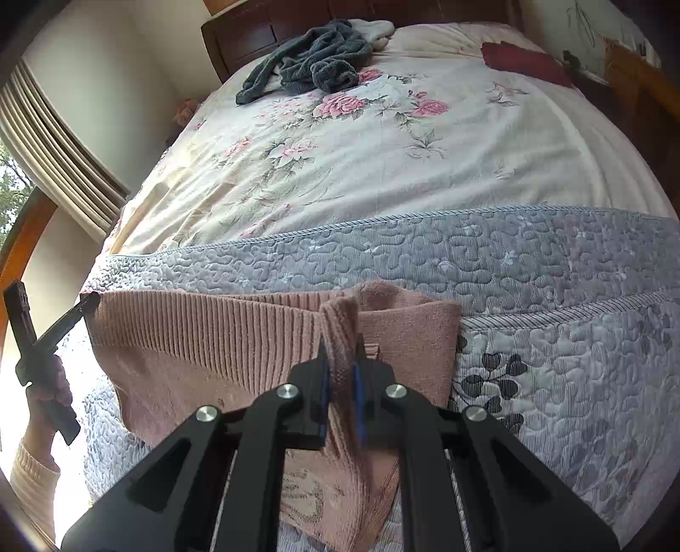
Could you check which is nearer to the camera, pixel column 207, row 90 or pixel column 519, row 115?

pixel column 519, row 115

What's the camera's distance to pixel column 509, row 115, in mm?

387 mm

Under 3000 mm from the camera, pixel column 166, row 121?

yep

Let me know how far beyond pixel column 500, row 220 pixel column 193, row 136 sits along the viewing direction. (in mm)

543 mm

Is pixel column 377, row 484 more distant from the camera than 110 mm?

yep

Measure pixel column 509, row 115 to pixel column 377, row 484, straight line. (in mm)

662 mm

